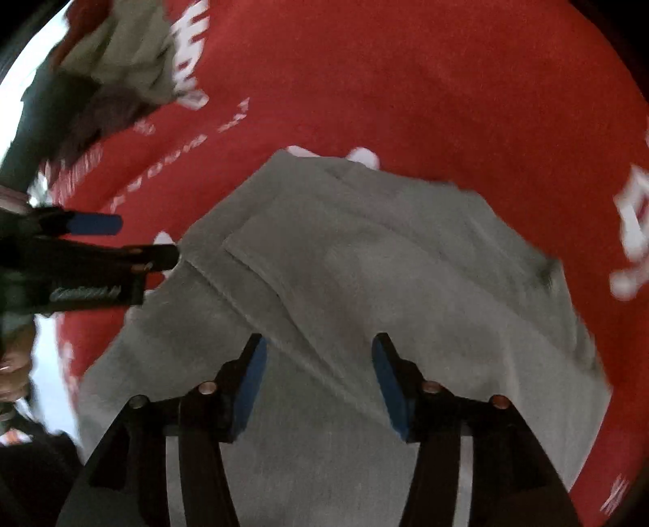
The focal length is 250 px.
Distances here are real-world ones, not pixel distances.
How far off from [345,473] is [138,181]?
0.512m

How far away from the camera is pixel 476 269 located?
201mm

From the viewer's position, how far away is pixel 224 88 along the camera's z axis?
1.062ft

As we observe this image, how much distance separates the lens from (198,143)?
14.36 inches

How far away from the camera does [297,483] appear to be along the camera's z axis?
0.146 metres

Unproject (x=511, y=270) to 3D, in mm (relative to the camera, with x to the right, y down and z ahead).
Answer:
(185, -5, 193)

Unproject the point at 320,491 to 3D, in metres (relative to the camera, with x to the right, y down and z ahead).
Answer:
(0.000, 0.169, 0.143)

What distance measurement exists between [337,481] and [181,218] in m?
0.323

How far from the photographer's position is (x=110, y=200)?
0.334 meters

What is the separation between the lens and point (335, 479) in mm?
147

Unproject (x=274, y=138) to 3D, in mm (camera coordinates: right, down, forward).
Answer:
(-66, -197, 320)

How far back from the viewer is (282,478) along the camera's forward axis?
0.485 feet

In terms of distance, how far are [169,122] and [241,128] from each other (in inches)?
9.53

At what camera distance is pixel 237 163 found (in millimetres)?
315

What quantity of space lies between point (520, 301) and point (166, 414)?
0.276 m

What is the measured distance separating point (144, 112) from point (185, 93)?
15.1 centimetres

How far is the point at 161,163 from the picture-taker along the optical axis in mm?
354
